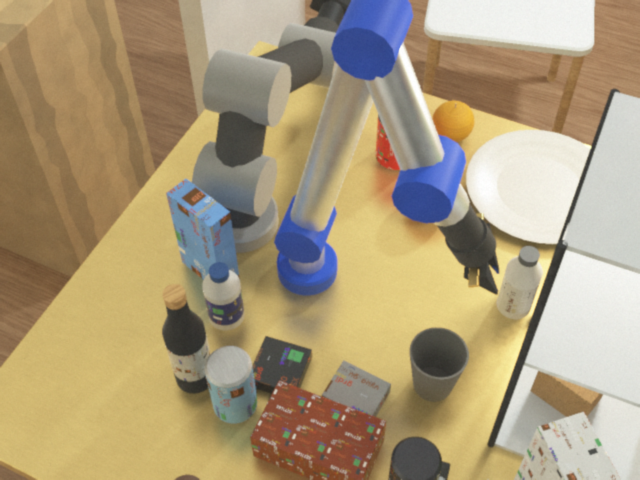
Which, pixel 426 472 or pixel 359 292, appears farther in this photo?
pixel 359 292

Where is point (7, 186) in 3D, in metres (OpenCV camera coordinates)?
(-0.765, -0.131, 2.122)

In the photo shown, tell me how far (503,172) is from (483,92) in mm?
1277

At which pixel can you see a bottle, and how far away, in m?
[223,297], 1.312 m

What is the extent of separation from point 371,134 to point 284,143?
165 millimetres

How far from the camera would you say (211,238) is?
1300 millimetres

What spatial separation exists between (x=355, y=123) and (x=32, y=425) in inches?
25.98

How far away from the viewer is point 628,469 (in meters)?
1.23

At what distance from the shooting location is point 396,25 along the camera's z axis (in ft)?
3.23

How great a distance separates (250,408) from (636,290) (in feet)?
1.84

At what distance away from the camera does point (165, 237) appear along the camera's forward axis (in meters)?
1.50

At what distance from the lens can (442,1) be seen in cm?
234.1

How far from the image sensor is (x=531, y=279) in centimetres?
130.9

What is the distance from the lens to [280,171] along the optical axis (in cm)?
158.5

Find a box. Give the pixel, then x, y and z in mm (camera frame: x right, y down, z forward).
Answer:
[357, 389], at (56, 222, 1287)

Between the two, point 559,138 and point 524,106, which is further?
point 524,106

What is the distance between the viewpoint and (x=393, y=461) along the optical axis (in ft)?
3.68

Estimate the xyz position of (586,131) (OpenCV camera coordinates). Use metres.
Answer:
(0.823, -0.335, 2.679)
